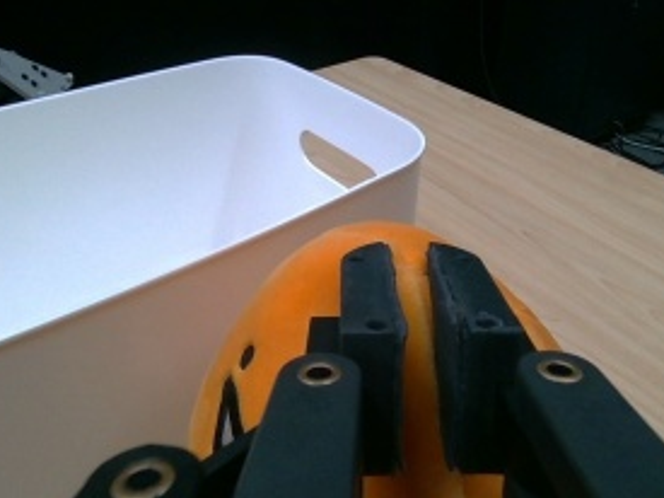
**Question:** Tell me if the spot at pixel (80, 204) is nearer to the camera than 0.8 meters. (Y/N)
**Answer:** Y

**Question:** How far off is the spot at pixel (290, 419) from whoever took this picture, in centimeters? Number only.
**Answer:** 6.1

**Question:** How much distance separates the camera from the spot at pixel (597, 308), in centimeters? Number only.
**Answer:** 35.4

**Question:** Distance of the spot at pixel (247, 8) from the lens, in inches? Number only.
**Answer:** 57.9

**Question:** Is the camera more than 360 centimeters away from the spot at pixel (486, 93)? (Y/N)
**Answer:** N

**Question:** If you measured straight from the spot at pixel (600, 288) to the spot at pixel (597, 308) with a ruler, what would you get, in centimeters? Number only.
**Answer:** 2.1

